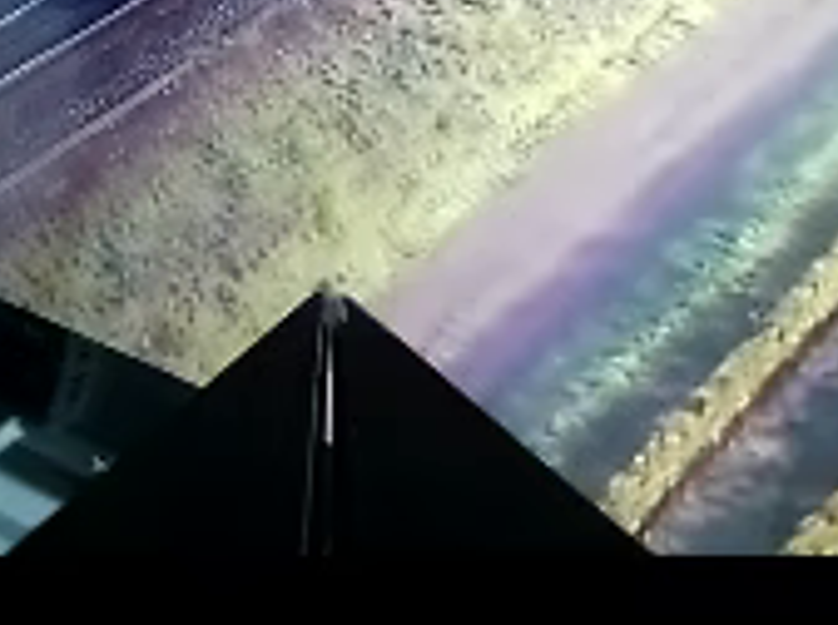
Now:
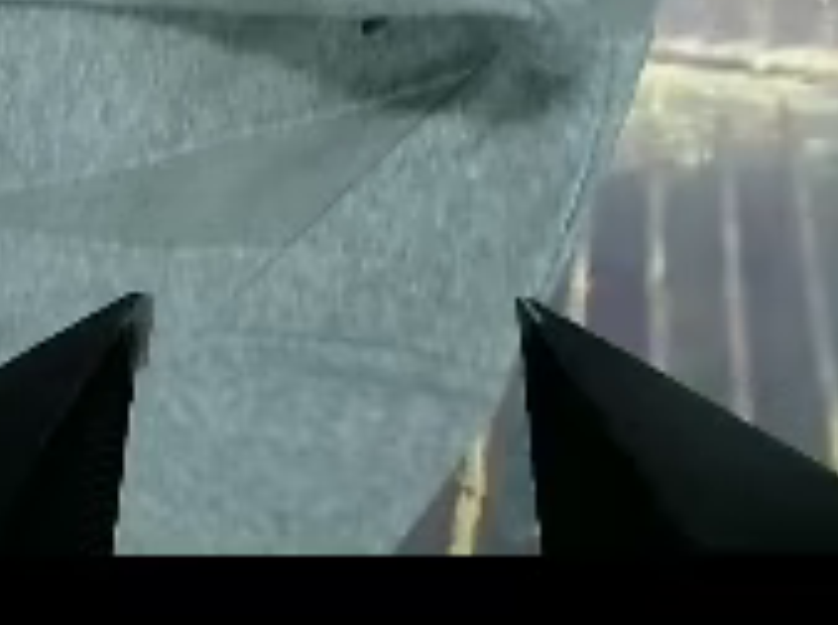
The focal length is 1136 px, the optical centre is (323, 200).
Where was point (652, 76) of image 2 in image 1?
out of view
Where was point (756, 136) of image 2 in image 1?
out of view
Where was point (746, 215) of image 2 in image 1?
out of view
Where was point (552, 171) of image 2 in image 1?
out of view
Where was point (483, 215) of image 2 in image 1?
out of view
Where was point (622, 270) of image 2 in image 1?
out of view
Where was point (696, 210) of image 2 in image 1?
out of view
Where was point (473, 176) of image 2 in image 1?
out of view
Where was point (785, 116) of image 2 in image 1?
out of view
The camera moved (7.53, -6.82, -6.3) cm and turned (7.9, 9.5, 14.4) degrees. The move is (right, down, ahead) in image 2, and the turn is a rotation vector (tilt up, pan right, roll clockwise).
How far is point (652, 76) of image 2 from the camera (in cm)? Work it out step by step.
In image 1: out of view, so can't triangulate
Depth ≈ 41.2 cm
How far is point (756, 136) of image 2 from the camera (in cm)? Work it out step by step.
In image 1: out of view, so can't triangulate
Depth ≈ 40.1 cm
